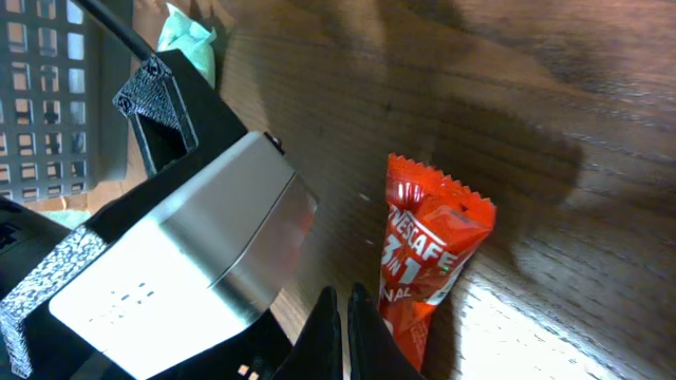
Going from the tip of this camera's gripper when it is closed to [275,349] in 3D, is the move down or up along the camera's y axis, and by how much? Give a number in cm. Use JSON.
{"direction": "down", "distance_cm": 2.2}

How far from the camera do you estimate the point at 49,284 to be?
0.070 meters

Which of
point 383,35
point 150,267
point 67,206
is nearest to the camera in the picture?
point 150,267

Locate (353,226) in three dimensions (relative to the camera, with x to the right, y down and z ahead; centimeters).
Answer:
(0.8, 1.6, 14.2)

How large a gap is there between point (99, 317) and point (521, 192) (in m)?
0.106

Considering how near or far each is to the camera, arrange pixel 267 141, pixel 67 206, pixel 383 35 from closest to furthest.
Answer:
pixel 267 141 → pixel 383 35 → pixel 67 206

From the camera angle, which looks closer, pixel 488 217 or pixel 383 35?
pixel 488 217

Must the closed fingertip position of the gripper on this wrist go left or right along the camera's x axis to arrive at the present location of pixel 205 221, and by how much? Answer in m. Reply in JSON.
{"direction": "left", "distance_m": 0.023}

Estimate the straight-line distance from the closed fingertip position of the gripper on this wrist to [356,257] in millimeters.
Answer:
48

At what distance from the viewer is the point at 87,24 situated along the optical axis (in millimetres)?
352

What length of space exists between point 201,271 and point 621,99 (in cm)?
9.6

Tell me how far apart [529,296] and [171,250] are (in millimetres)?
90

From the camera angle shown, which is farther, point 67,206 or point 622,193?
point 67,206

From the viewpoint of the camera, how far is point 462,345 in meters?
0.109

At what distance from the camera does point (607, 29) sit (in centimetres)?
7.7

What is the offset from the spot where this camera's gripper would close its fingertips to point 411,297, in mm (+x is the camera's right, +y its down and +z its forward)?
(23, -3, 7)

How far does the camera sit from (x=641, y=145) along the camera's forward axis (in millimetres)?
74

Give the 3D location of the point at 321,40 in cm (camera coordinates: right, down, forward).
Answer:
(-0.6, -6.4, 14.9)

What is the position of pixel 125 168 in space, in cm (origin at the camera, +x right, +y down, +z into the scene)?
(-28.0, -2.7, 45.5)

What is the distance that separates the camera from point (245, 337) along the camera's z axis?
0.115m

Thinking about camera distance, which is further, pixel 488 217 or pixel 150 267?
pixel 488 217

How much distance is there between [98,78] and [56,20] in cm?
6.5

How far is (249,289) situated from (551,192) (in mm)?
77

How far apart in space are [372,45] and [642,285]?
107 millimetres

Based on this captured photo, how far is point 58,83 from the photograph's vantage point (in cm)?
35.7

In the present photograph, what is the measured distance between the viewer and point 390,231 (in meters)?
0.105

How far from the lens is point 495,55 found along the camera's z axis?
95mm
